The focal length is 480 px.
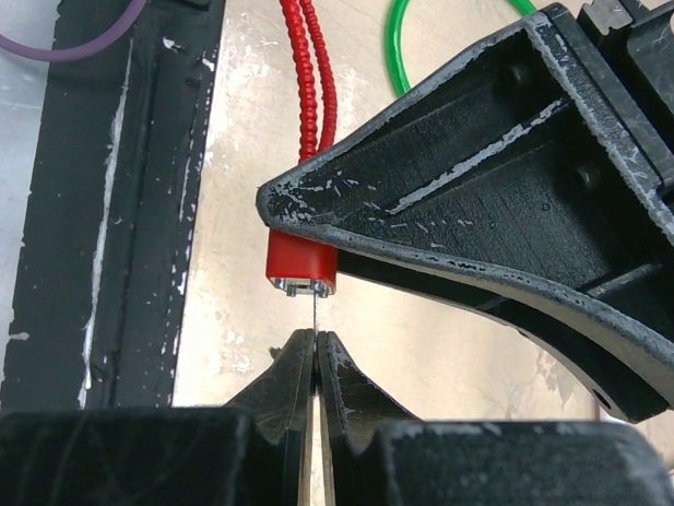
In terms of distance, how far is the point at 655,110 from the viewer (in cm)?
10.4

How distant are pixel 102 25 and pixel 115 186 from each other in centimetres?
11.1

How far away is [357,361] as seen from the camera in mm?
427

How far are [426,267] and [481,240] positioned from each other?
1.5 centimetres

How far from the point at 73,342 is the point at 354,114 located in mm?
287

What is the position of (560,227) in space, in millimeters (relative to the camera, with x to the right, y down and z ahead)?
(52, -6, 112)

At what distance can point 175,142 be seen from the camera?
35.1 cm

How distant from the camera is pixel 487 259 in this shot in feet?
0.375

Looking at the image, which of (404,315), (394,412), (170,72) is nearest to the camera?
(394,412)

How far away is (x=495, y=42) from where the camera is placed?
0.113 m

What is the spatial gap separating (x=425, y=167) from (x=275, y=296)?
284 millimetres

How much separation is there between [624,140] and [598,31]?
0.085 feet

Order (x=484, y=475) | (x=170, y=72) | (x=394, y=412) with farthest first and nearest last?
(x=170, y=72) > (x=394, y=412) > (x=484, y=475)

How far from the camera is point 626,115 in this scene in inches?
3.94

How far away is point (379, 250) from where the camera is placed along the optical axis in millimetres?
120

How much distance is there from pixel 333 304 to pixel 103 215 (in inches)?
7.73

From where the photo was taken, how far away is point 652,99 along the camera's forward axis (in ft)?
0.340

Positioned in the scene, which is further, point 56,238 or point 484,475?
point 56,238

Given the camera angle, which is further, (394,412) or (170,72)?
(170,72)

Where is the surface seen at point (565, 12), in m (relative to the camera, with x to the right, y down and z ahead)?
(0.051, -0.054, 0.109)

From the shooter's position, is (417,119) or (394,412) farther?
(417,119)

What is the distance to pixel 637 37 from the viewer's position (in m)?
0.105

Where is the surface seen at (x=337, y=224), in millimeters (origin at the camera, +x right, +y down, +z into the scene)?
(0, -7, 125)
